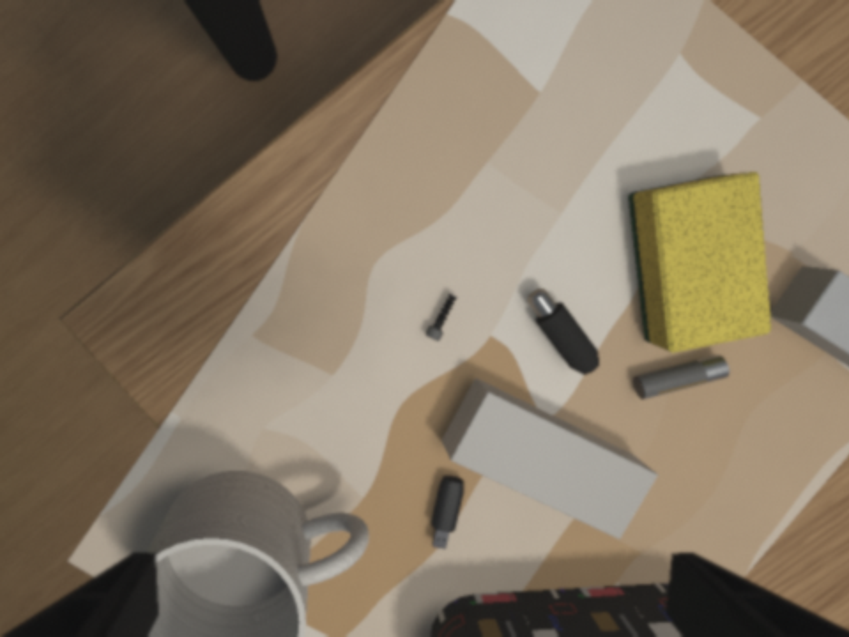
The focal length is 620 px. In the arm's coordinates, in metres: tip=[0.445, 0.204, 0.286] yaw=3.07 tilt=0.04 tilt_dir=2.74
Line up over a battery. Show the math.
Battery: at (680, 377)
Going straight down, the gripper lands at: (356, 320)
Gap right in the picture ≈ 0.183 m
Gap up in the picture ≈ -0.030 m
Picture right, in the arm's axes = (cos(yaw), sin(yaw)) = (cos(3.07), sin(3.07)) = (-0.997, 0.072)
Picture up, in the arm's axes = (-sin(yaw), cos(yaw)) = (-0.072, -0.997)
Move = gap right × picture right + gap up × picture up = 0.183 × (-0.997, 0.072) + (-0.030) × (-0.072, -0.997) = (-0.180, 0.043) m
Target = tip + move = (0.445, 0.204) + (-0.180, 0.043) = (0.265, 0.247) m
Distance to move = √((-0.180)² + 0.043²) = 0.185 m
Lined up to begin with (within 0.02 m)? 0.185 ≥ 0.02, so no
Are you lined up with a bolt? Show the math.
Bolt: at (441, 319)
Going straight down, the gripper lands at: (356, 320)
Gap right in the picture ≈ 0.047 m
Gap up in the picture ≈ 0.002 m
Picture right, in the arm's axes = (cos(yaw), sin(yaw)) = (cos(3.07), sin(3.07)) = (-0.997, 0.072)
Picture up, in the arm's axes = (-sin(yaw), cos(yaw)) = (-0.072, -0.997)
Move = gap right × picture right + gap up × picture up = 0.047 × (-0.997, 0.072) + 0.002 × (-0.072, -0.997) = (-0.047, 0.001) m
Target = tip + move = (0.445, 0.204) + (-0.047, 0.001) = (0.398, 0.205) m
Distance to move = √((-0.047)² + 0.001²) = 0.047 m
Lined up (within 0.02 m)? 0.047 ≥ 0.02, so no
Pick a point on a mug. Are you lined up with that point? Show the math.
Mug: at (237, 577)
Going straight down, the gripper lands at: (356, 320)
Gap right in the picture ≈ -0.070 m
Gap up in the picture ≈ -0.155 m
Picture right, in the arm's axes = (cos(yaw), sin(yaw)) = (cos(3.07), sin(3.07)) = (-0.997, 0.072)
Picture up, in the arm's axes = (-sin(yaw), cos(yaw)) = (-0.072, -0.997)
Move = gap right × picture right + gap up × picture up = -0.070 × (-0.997, 0.072) + (-0.155) × (-0.072, -0.997) = (0.081, 0.149) m
Target = tip + move = (0.445, 0.204) + (0.081, 0.149) = (0.526, 0.353) m
Distance to move = √(0.081² + 0.149²) = 0.170 m
Lined up (within 0.02 m)? 0.170 ≥ 0.02, so no
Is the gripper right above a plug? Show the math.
Plug: at (565, 333)
Going straight down, the gripper lands at: (356, 320)
Gap right in the picture ≈ 0.114 m
Gap up in the picture ≈ -0.004 m
Picture right, in the arm's axes = (cos(yaw), sin(yaw)) = (cos(3.07), sin(3.07)) = (-0.997, 0.072)
Picture up, in the arm's axes = (-sin(yaw), cos(yaw)) = (-0.072, -0.997)
Move = gap right × picture right + gap up × picture up = 0.114 × (-0.997, 0.072) + (-0.004) × (-0.072, -0.997) = (-0.113, 0.012) m
Target = tip + move = (0.445, 0.204) + (-0.113, 0.012) = (0.332, 0.216) m
Distance to move = √((-0.113)² + 0.012²) = 0.114 m
Lined up (within 0.02 m)? 0.114 ≥ 0.02, so no
